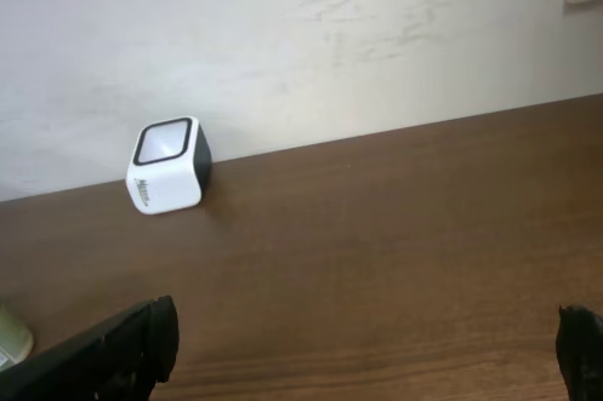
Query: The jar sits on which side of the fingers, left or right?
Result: left
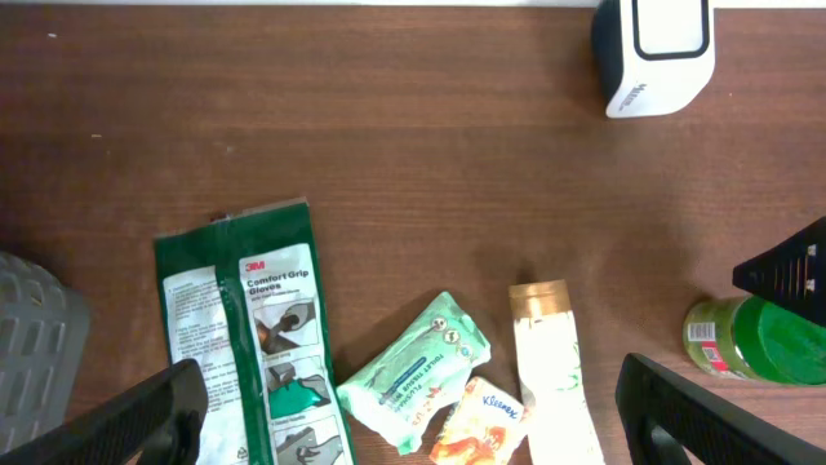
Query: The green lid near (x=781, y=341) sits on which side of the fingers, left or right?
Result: right
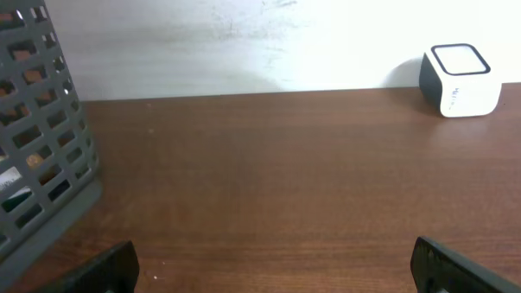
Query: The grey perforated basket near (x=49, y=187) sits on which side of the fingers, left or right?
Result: left
